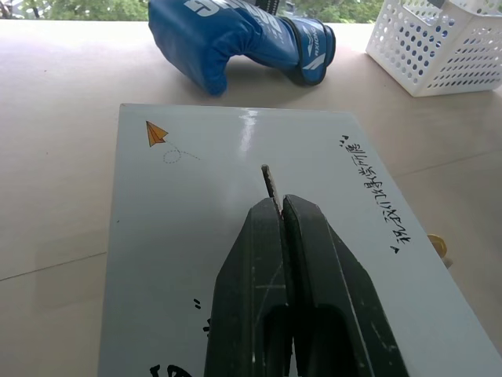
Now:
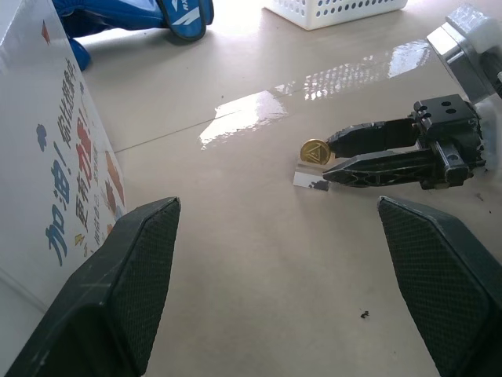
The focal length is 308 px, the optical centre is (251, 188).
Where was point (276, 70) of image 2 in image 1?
[390, 140]
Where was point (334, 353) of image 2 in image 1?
out of view
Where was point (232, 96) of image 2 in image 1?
hidden
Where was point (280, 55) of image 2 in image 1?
[391, 122]
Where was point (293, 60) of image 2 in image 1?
[404, 131]
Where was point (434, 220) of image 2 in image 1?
on the gripper
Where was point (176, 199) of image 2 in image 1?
on the gripper
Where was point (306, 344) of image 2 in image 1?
out of view
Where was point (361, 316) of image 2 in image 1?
out of view
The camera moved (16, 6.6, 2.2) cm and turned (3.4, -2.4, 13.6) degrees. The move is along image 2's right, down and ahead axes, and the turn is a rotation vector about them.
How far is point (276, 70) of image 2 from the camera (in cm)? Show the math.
In image 1: (390, 140)
Lens distortion: small
With the camera's turn undone = (390, 140) rotated by (-3.4, 2.4, -13.6) degrees = (391, 125)
Parallax in x = 391 - 276 = 115 px
Pixels from centre = 391 - 251 = 140 px
Depth = (focal length * move right - pixels from centre * move ahead) / parallax = (308 * 16 - 140 * 2.2) / 115 = (4928 - 308) / 115 = 4620 / 115 = 40.2 cm
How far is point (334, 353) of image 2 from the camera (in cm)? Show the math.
In image 1: out of view, so can't triangulate
Depth by eye ≈ 16.8 cm
